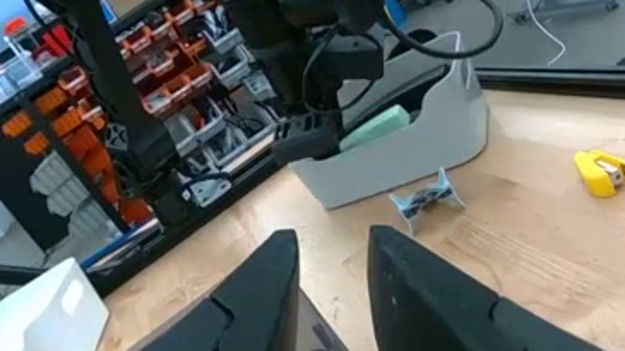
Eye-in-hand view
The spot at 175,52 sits 91.8 inches from the camera.
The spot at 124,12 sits 89.3 inches from the camera.
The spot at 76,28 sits 23.1 inches from the camera.
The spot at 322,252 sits 20.5 inches from the camera.
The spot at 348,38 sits 19.5 inches from the camera.
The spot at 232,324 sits 2.6 inches from the camera.
